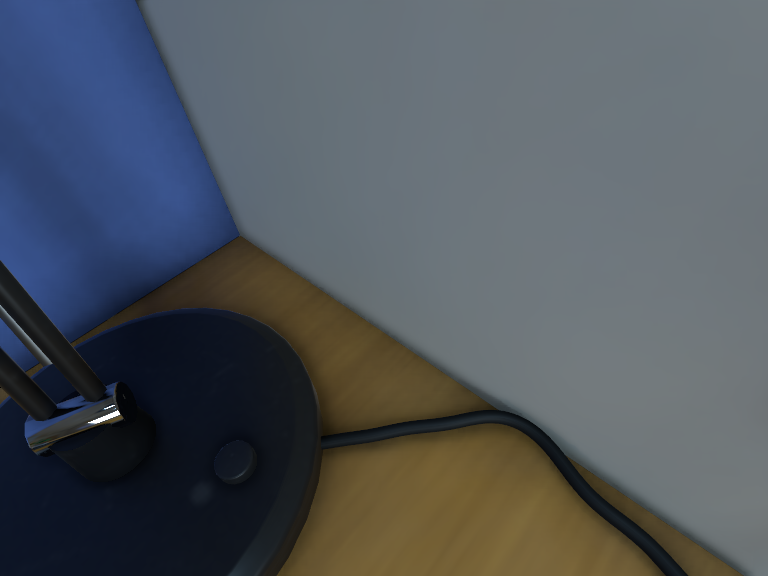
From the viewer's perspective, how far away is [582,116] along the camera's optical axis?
0.097 m

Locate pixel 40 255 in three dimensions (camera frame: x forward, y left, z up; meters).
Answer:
(0.226, 0.181, 0.017)

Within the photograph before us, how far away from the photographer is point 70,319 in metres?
0.252

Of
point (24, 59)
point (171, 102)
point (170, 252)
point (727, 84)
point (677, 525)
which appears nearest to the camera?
point (727, 84)

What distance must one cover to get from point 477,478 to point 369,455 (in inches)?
1.87

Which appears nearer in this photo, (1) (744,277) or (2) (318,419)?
(1) (744,277)

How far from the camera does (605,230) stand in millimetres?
110

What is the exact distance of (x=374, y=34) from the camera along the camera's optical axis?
0.123m

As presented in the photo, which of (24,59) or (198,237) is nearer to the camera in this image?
(24,59)

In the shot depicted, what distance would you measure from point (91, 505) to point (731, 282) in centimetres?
22.3

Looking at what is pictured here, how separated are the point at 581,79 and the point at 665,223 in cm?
3.8

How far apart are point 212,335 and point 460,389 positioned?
131 millimetres

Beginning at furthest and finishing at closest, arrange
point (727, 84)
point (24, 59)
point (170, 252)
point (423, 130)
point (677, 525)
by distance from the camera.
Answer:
point (170, 252), point (24, 59), point (677, 525), point (423, 130), point (727, 84)

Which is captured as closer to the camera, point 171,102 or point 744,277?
point 744,277

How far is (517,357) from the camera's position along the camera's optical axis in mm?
169

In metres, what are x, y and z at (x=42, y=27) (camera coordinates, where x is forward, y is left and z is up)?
(0.188, 0.150, 0.114)

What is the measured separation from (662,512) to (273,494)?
15.0 cm

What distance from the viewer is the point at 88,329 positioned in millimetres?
262

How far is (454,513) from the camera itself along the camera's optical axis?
173 mm

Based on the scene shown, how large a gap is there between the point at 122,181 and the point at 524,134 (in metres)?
0.224

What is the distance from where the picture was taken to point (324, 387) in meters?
0.219

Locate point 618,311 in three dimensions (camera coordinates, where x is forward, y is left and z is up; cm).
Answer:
(12.2, -6.7, -0.7)

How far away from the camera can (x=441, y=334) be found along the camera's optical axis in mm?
200
